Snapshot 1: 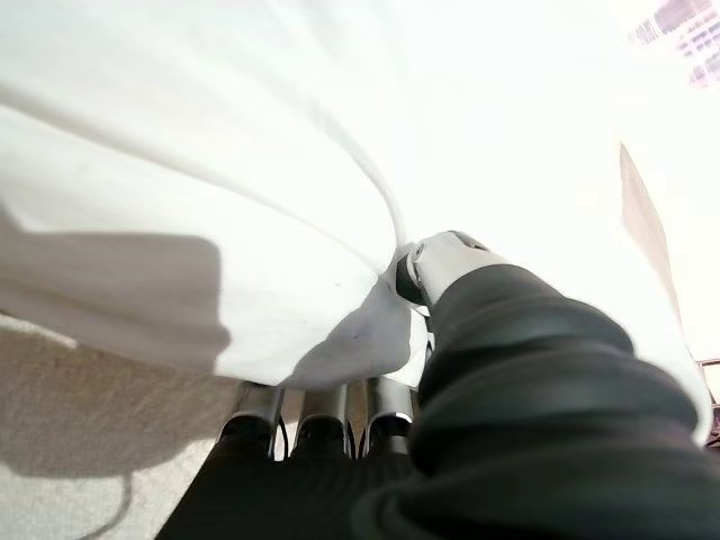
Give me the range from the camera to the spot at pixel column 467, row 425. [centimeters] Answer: 5
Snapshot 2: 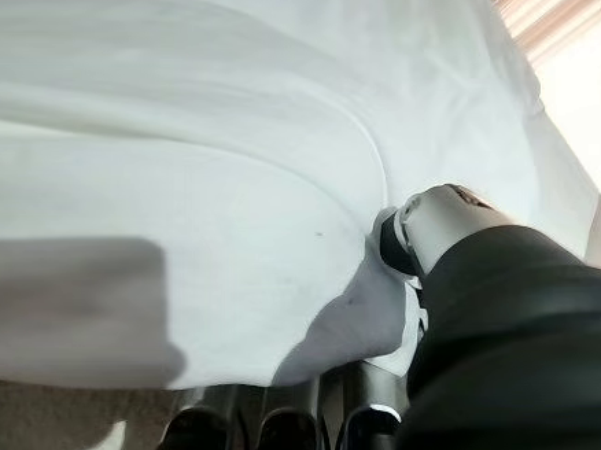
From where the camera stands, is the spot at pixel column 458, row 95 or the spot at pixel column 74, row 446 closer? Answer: spot at pixel column 74, row 446
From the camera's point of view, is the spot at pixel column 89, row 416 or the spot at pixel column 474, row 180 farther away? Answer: spot at pixel column 474, row 180
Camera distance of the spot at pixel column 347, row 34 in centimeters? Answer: 54
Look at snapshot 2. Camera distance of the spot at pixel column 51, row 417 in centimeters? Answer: 25
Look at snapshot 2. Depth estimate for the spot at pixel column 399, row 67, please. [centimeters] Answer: 58
